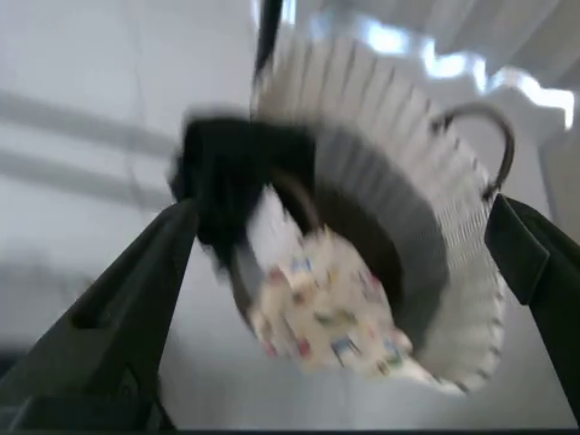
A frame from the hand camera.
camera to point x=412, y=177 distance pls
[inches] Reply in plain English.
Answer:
The distance between the lens and point x=412, y=177 is 26.7 inches.
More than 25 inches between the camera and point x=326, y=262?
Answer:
nope
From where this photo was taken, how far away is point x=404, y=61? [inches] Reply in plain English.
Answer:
By my estimate, point x=404, y=61 is 51.2 inches from the camera.
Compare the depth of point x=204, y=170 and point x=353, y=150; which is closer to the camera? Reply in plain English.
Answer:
In the depth comparison of point x=204, y=170 and point x=353, y=150, the closer one is point x=204, y=170.
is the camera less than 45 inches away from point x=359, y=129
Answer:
yep
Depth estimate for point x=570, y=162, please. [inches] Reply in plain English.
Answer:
The distance from the camera to point x=570, y=162 is 43.9 inches.
